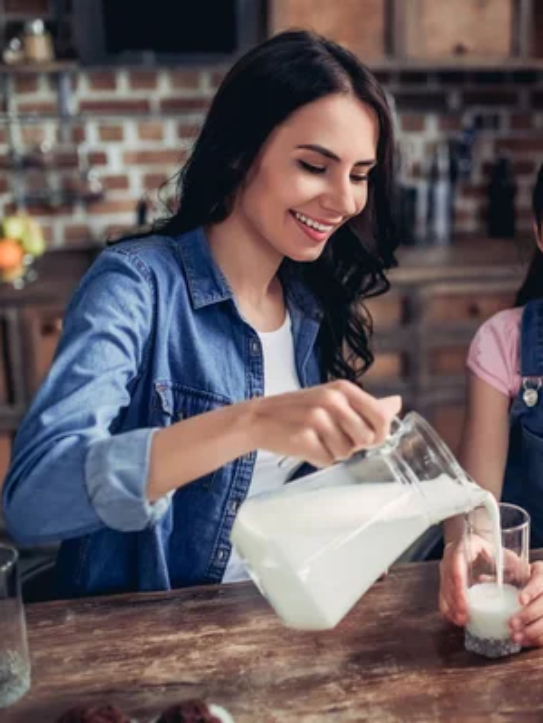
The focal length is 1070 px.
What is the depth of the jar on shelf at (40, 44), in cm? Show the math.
Edge pixels: (38, 18), (38, 64)
Physical size ≈ 12.5 cm
Apparent size = 64 − 18 = 46 px
Depth = focal length × physical size / apparent size = 1070 × 12.5 / 46 = 290.8 cm
